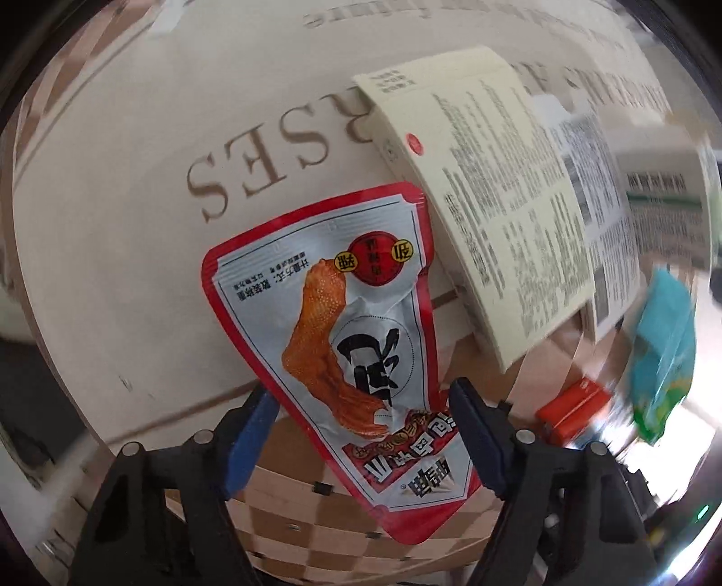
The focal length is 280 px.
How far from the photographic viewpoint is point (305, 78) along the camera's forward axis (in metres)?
0.147

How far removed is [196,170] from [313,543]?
0.454 m

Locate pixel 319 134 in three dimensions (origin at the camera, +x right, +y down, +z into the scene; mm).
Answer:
(-30, -119, 161)

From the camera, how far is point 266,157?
0.161m

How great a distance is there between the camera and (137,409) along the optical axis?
19.9 cm

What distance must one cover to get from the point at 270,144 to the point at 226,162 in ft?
0.110

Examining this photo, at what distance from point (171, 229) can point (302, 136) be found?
0.384 feet

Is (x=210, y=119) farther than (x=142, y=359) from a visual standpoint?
No

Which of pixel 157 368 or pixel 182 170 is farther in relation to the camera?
pixel 157 368

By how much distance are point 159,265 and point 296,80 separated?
0.173m

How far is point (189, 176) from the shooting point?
155mm

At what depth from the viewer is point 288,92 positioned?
0.149m

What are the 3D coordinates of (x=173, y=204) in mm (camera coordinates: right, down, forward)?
(-139, -77, 159)

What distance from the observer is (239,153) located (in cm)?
15.7

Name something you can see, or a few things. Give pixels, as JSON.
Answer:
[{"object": "cream leaflet", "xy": [501, 217]}, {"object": "red-and-silver snack pouch", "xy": [348, 343]}, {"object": "worktop", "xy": [113, 271]}]

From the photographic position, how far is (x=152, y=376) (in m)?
0.192

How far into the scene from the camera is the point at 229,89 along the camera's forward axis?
0.462ft
